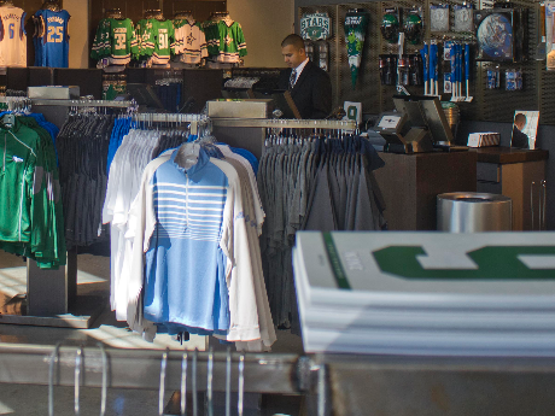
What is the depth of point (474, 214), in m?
3.69
